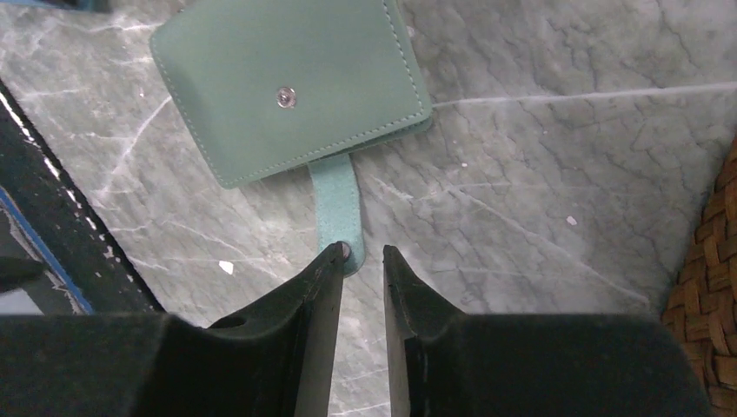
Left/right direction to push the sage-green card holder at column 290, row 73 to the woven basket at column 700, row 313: right.
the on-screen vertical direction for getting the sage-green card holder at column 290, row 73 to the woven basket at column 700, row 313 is down
